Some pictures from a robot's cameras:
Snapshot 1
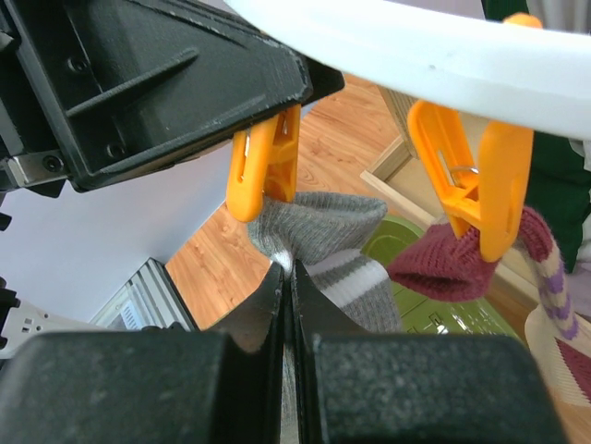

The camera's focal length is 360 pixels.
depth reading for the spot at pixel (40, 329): 43.2 cm
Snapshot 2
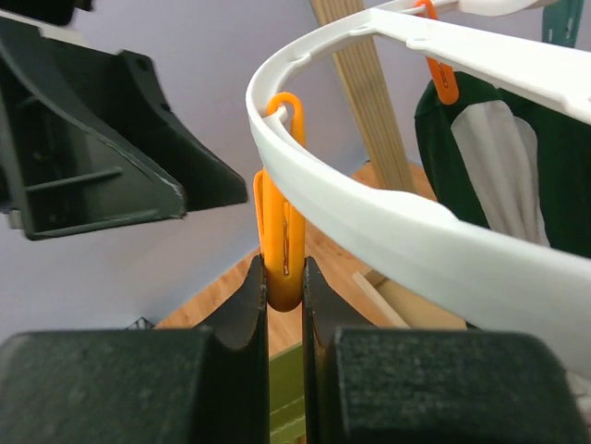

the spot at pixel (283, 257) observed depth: 12.8 cm
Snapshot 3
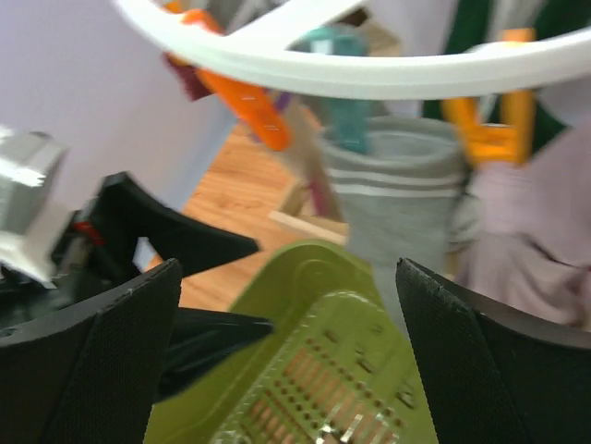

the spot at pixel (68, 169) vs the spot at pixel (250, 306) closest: the spot at pixel (250, 306)
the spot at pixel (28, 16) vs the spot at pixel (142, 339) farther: the spot at pixel (28, 16)
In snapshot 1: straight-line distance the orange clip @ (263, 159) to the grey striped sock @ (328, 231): 5.1 cm
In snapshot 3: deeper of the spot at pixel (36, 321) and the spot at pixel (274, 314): the spot at pixel (274, 314)
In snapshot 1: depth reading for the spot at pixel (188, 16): 10.0 cm
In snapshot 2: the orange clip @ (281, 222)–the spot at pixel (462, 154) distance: 24.9 cm
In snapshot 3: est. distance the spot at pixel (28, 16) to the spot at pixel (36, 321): 71.0 cm
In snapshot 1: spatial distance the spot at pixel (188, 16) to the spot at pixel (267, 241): 7.9 cm
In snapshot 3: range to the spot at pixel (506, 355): 7.4 cm
